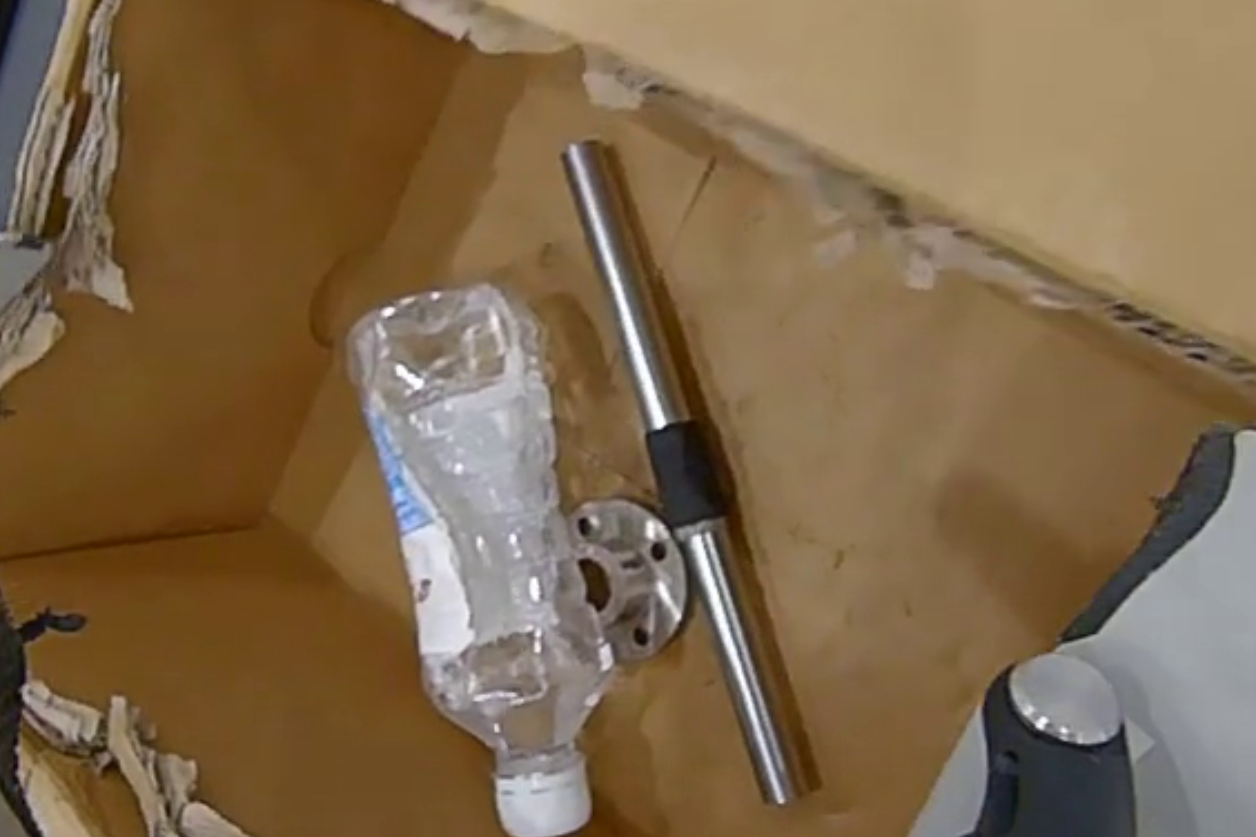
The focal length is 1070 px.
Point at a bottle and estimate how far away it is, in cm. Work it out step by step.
Position in the image: (444, 368)
Edges: (432, 293), (559, 835)
Apparent size = sqrt((559 - 432)**2 + (835 - 293)**2) = 557 px
True size ~ 17.5 cm
Distance from the camera = focal length * true size / apparent size = 1070 * 17.5 / 557 = 33.6 cm
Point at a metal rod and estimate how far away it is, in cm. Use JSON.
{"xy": [622, 261], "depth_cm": 35.3}
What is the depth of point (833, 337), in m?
0.335
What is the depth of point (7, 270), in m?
0.299
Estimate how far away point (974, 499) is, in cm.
31.1
